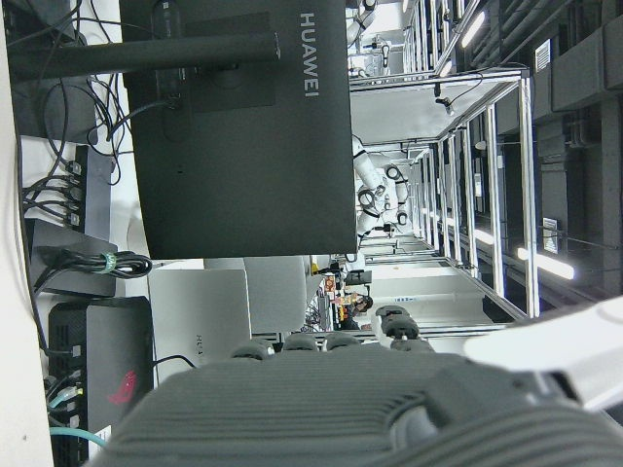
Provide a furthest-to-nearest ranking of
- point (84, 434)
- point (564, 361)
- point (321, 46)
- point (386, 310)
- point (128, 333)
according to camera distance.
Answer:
point (128, 333), point (321, 46), point (84, 434), point (386, 310), point (564, 361)

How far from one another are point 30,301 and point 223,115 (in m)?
0.348

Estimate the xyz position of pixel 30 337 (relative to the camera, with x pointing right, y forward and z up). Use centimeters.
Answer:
(-30.0, 47.8, -10.7)

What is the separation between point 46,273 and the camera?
55.0cm

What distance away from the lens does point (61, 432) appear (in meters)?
0.528

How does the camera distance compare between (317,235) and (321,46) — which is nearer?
(321,46)

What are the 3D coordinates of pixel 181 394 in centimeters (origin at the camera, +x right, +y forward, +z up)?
(-2.8, 9.6, -3.4)

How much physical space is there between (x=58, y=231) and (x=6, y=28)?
0.250 m

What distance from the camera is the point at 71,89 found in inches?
26.33

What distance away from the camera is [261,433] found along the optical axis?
0.084m

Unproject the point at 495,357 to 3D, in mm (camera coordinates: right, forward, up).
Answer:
(41, 100, -27)

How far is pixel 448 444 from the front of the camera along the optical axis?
0.217 ft

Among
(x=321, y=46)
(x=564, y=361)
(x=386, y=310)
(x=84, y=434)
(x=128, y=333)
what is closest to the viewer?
(x=564, y=361)

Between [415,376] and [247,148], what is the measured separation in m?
0.603

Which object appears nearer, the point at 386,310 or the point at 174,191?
the point at 386,310

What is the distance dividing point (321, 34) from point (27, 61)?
372 millimetres

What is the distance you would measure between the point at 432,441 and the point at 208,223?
0.659 m

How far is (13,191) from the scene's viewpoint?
0.487 meters

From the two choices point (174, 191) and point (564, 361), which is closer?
point (564, 361)

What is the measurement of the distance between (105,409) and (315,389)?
2.075 ft

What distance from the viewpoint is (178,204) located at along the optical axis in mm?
702

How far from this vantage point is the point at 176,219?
70.8 cm

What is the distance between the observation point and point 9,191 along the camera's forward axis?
0.481 m
